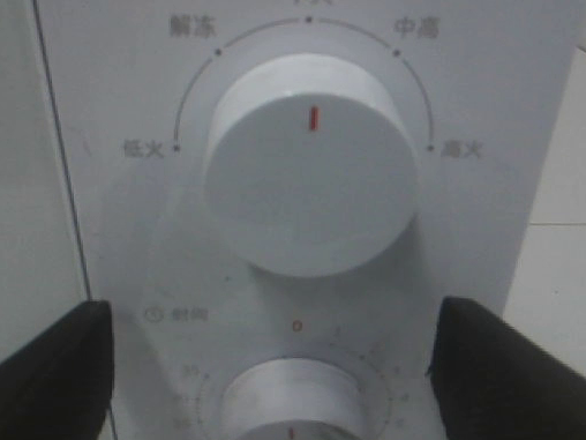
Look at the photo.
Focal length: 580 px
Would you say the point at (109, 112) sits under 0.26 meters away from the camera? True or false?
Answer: True.
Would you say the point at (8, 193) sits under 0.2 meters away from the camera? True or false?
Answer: True.
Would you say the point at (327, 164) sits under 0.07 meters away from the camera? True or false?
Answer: False.
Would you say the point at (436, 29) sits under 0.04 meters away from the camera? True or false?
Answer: False.
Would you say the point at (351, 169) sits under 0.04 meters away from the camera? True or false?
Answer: False.
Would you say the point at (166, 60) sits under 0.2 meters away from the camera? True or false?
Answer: True.
